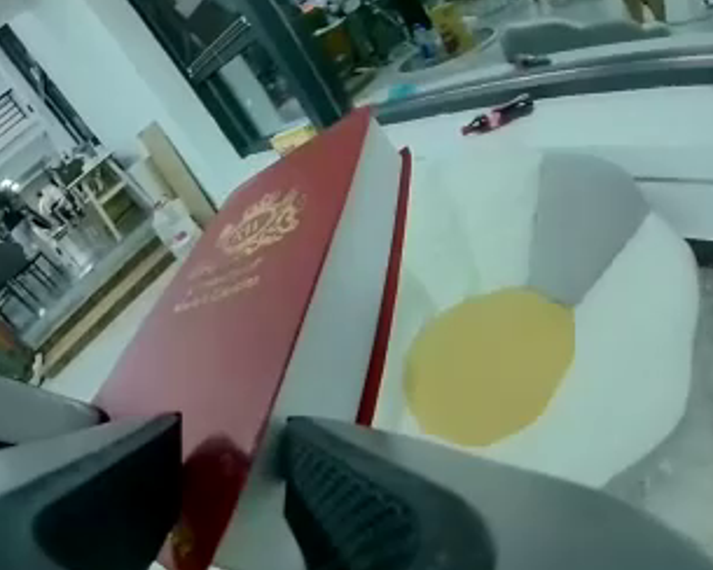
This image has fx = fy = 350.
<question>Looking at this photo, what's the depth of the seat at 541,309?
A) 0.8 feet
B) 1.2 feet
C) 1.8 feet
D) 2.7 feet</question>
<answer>D</answer>
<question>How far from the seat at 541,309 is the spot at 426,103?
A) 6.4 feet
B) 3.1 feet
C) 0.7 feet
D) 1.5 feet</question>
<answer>B</answer>
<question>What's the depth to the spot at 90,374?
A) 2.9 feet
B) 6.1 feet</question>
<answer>B</answer>
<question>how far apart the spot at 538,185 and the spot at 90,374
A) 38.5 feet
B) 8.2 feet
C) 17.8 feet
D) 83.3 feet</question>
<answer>B</answer>
